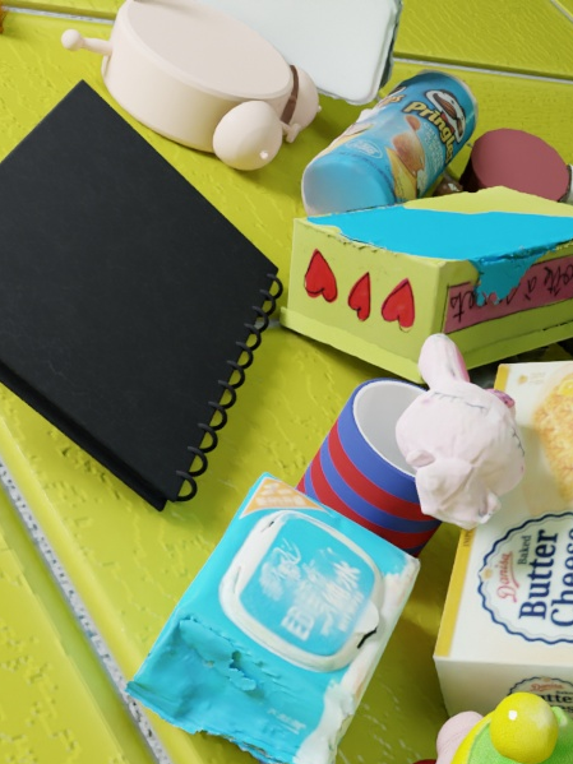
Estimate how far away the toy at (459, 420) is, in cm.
56.1
